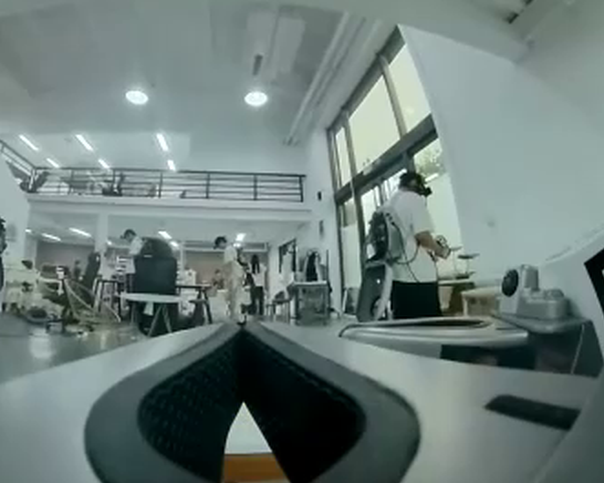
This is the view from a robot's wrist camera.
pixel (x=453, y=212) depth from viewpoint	3.17 meters
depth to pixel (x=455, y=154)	2.65 meters
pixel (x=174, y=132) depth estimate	6.47 meters
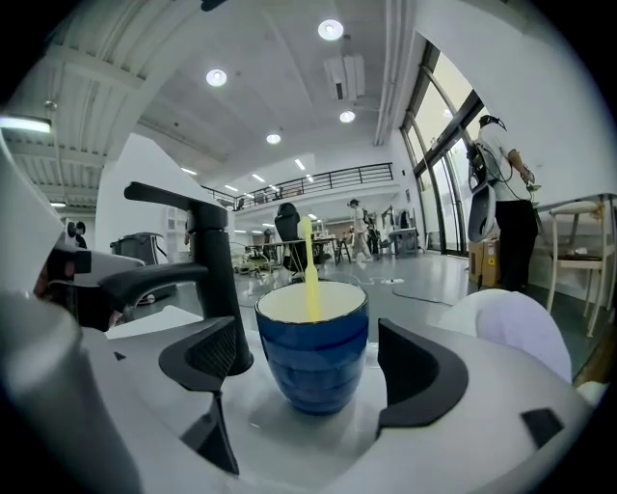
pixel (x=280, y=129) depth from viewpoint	4.82 meters
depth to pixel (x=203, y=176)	6.73 meters
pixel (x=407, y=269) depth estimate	2.18 meters
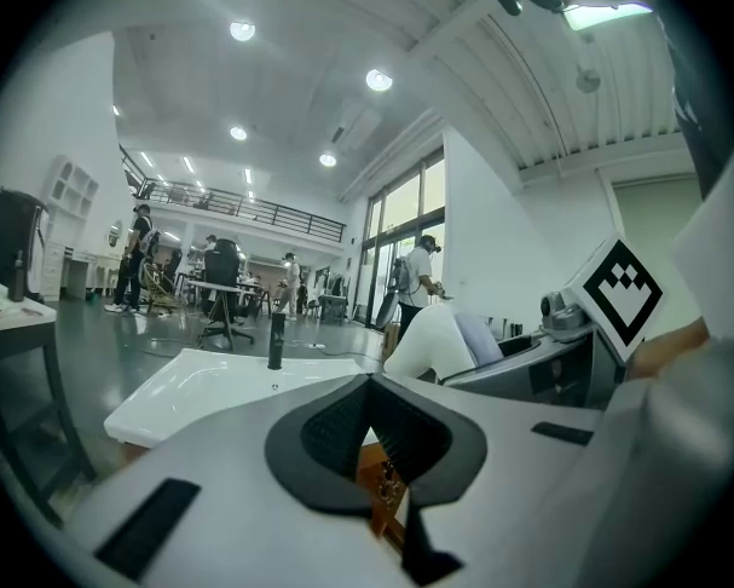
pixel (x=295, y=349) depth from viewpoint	2.10 meters
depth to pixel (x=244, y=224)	4.72 meters
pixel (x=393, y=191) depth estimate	4.75 meters
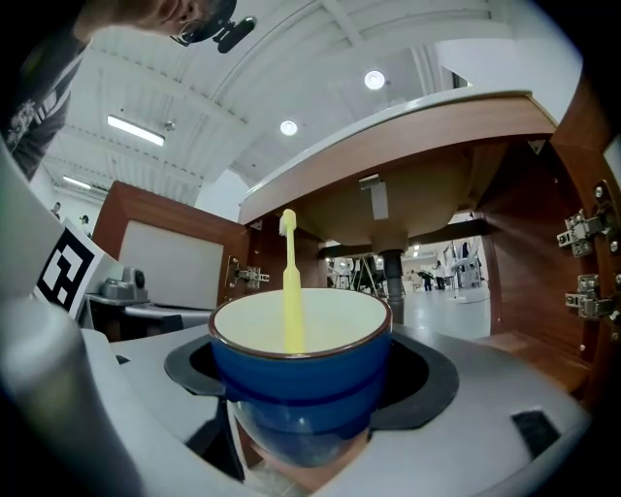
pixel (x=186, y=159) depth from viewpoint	2.11 meters
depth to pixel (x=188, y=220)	0.21 meters
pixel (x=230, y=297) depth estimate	0.26 meters
